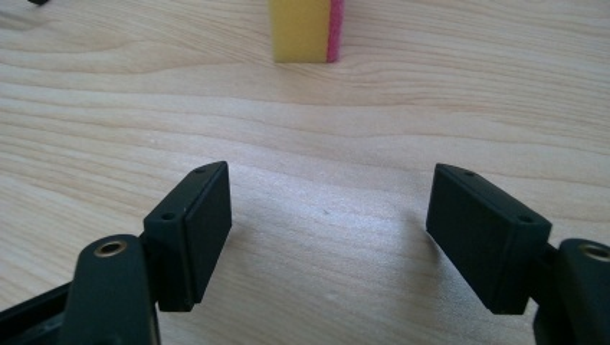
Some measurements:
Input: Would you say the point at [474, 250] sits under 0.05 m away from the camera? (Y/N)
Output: N
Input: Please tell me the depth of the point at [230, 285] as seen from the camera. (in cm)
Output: Maybe 10.1 cm.
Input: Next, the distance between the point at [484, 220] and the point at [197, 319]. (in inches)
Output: Best guess: 3.4 in.
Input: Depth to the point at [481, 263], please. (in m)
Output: The depth is 0.072 m.
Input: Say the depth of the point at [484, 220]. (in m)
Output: I'd estimate 0.071 m.
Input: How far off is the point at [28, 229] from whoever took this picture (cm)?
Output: About 11.1 cm.
